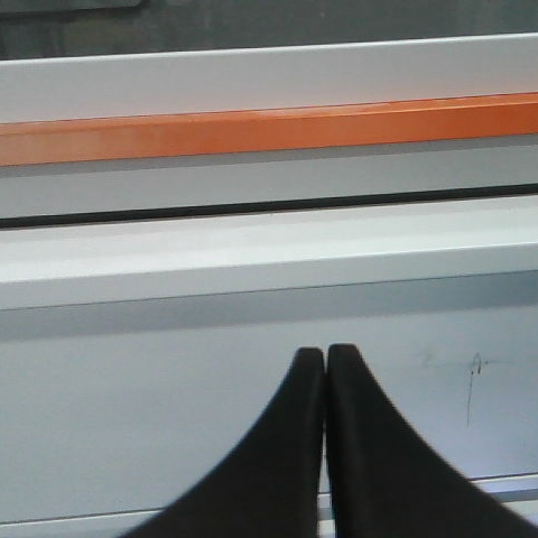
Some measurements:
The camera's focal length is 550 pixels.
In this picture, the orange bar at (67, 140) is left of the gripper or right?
left

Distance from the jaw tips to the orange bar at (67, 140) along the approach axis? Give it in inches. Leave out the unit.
9.0

